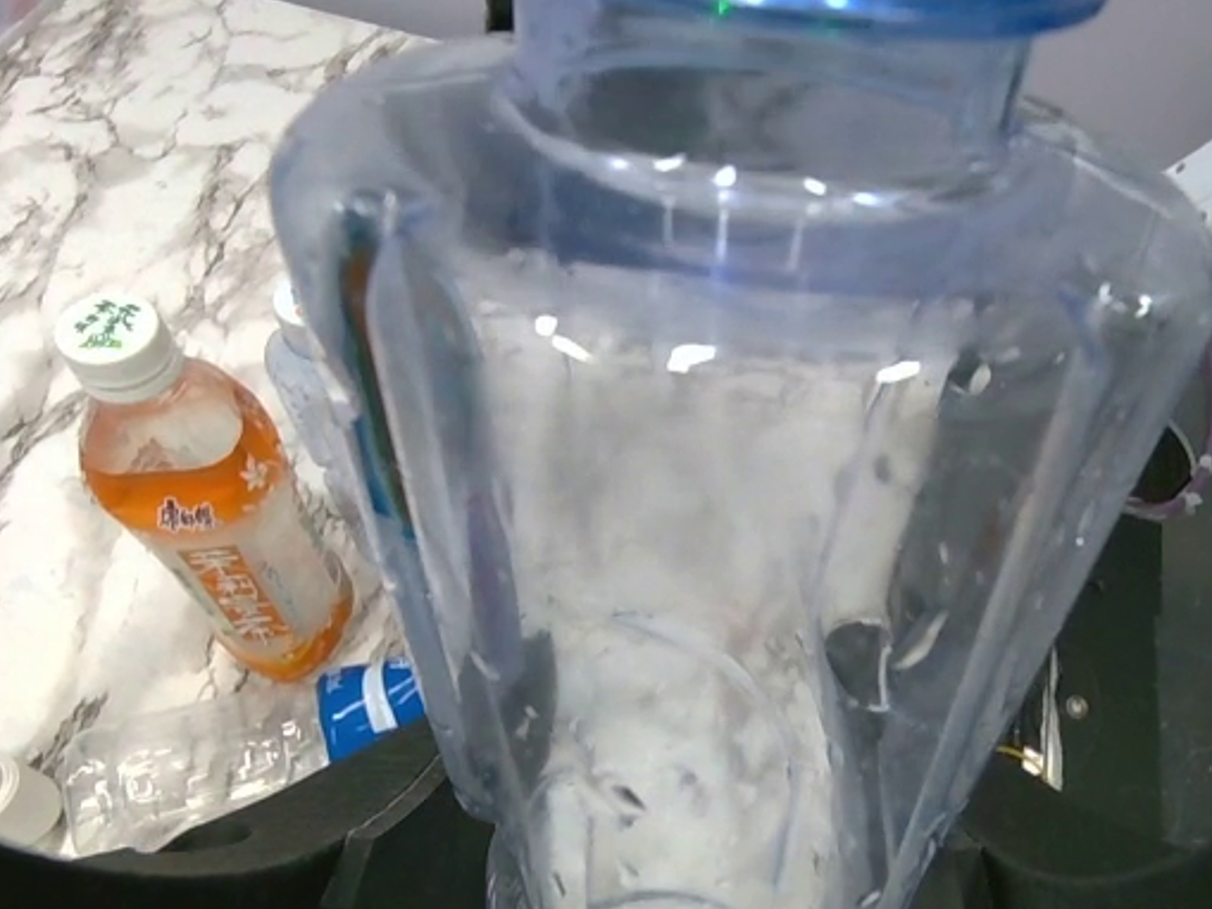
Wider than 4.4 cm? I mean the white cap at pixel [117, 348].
No.
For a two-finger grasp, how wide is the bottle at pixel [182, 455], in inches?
2.4 in.
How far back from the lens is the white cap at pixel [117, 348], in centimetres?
28.2 cm.
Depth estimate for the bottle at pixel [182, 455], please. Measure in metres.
0.317 m.
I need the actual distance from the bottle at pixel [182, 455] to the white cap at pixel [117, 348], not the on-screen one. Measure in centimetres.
4.5 cm.
